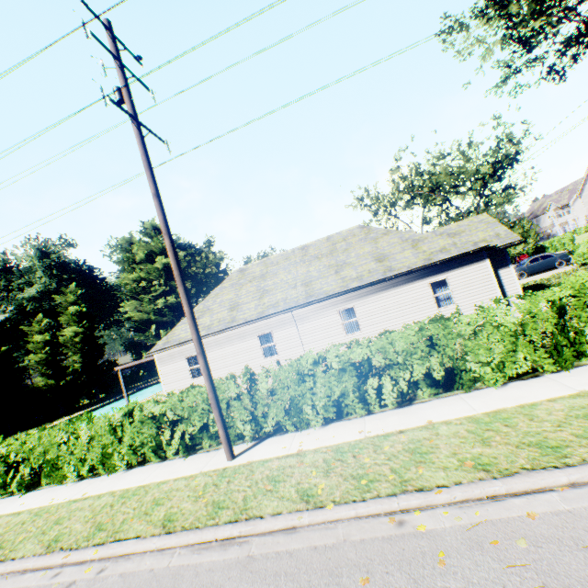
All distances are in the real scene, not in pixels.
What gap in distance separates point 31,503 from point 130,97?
1156 cm

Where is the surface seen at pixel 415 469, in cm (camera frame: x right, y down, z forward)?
(191, 275, 462)

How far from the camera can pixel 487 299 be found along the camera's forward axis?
591 inches

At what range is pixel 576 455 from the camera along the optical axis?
388cm

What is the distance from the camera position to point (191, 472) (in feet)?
23.2

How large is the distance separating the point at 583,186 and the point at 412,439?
71.8 metres

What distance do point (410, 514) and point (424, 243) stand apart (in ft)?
50.1

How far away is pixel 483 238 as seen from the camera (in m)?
15.8

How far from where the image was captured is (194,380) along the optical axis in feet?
60.6

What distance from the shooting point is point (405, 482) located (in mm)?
4375

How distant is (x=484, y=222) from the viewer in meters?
16.7

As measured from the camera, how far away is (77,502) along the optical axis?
293 inches

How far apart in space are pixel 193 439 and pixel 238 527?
5.18 meters

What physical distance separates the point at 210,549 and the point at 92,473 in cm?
777

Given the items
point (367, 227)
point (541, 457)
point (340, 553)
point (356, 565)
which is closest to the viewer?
point (356, 565)

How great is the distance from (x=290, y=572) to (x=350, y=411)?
4.16 m

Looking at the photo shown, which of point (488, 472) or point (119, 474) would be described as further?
point (119, 474)

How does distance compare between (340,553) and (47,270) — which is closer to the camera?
(340,553)

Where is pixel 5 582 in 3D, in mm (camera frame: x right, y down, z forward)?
(-5086, 5102, 5191)

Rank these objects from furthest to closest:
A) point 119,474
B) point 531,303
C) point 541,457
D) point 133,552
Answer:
point 119,474
point 531,303
point 133,552
point 541,457

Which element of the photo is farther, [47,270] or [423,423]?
[47,270]

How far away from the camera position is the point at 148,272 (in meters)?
44.9

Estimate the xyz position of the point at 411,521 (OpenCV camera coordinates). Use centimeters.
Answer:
(151, 294, 380)
